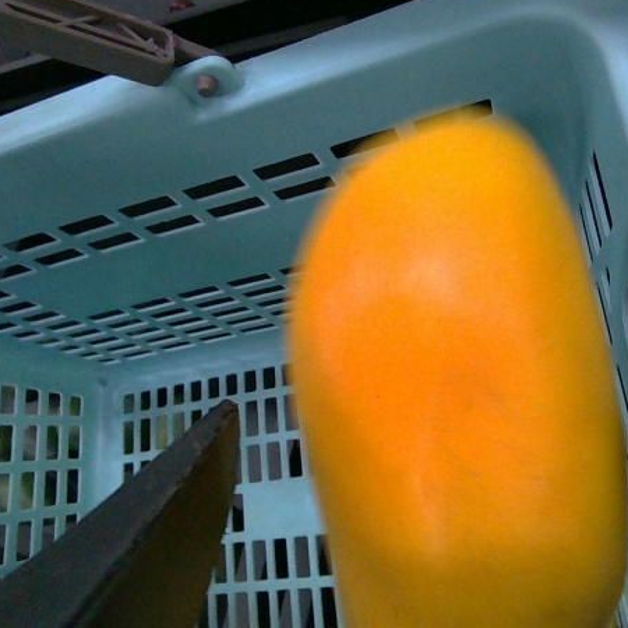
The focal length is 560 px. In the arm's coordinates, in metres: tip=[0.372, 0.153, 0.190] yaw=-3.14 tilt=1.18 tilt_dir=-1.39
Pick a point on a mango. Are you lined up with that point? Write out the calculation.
Mango: pixel (457, 405)
Where the gripper would land if lowered straight down: (430, 424)
Error right in the image ≈ 0.008 m
Error up in the image ≈ -0.001 m
Image right, in the arm's axes = (cos(yaw), sin(yaw)) = (cos(-3.14), sin(-3.14)) = (-1.000, -0.002)
Image up, in the arm's axes = (-sin(yaw), cos(yaw)) = (0.002, -1.000)
Move = error right · image right + error up · image up = 0.008 · (-1.000, -0.002) + (-0.001) · (0.002, -1.000) = (-0.008, 0.001) m
Target = tip + move = (0.372, 0.153) + (-0.008, 0.001) = (0.364, 0.154) m
Distance to move = √((-0.008)² + 0.001²) = 0.008 m
Lined up (within 0.02 m)? 0.008 < 0.02, so yes
